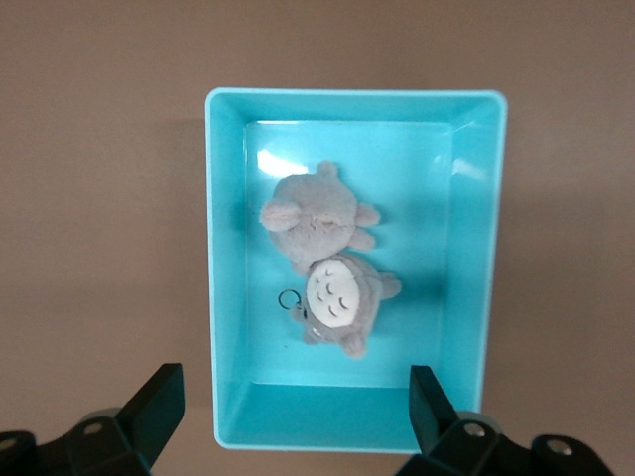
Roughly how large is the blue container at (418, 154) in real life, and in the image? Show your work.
Physical size ≈ 32.1 cm
Edges: (351, 450), (355, 91)
Apparent size = sqrt((355 - 351)^2 + (450 - 91)^2) = 359 px
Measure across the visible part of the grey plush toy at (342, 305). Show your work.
Physical size ≈ 8.9 cm
Edges: (325, 342), (363, 261)
Apparent size = sqrt((363 - 325)^2 + (342 - 261)^2) = 89 px
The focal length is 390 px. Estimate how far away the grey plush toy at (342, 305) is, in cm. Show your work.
Depth = focal length * physical size / apparent size = 390 * 8.9 / 89 = 39.0 cm
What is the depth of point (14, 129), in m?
0.412
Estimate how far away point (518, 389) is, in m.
0.447
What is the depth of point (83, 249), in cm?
43.2
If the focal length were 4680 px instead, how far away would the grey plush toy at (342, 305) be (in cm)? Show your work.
Depth = focal length * physical size / apparent size = 4680 * 8.9 / 89 = 468.0 cm
